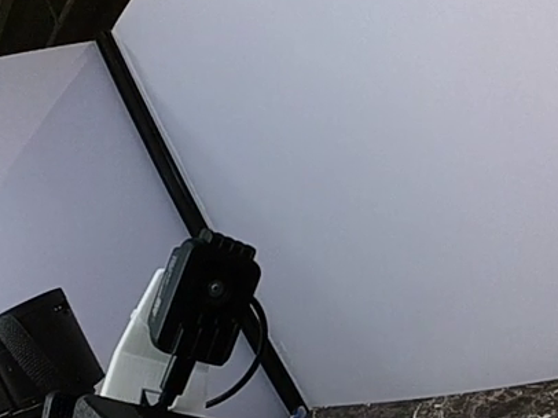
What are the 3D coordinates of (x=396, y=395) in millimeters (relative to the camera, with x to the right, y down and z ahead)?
(211, 332, 780)

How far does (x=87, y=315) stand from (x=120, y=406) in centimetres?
68.6

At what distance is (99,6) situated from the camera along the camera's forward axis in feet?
7.185

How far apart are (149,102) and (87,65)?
0.533 ft

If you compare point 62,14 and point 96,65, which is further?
point 62,14

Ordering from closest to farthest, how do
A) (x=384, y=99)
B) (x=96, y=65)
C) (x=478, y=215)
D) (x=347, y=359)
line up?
(x=478, y=215)
(x=384, y=99)
(x=347, y=359)
(x=96, y=65)

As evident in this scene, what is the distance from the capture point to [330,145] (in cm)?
73.6

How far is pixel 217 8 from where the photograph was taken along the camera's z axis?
795 millimetres

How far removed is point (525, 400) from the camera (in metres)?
0.558

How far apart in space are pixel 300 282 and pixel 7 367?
2.211ft

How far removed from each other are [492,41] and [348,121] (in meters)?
0.252

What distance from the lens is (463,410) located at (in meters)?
0.629

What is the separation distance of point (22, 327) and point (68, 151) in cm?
70.1

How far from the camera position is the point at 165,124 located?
0.984 metres

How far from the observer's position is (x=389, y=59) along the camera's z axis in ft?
2.065

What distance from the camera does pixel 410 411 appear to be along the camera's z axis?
0.709 m

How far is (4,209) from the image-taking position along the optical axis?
2.378 feet

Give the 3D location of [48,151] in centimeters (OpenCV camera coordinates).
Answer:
(-43.3, -11.3, 81.3)

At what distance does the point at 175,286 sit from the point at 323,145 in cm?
58.3

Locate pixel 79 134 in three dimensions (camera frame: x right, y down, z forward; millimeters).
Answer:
(-395, -152, 869)

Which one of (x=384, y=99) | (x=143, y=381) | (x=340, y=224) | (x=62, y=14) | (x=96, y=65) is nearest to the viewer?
(x=143, y=381)

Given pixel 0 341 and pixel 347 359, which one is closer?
pixel 0 341

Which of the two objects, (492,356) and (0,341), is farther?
(492,356)
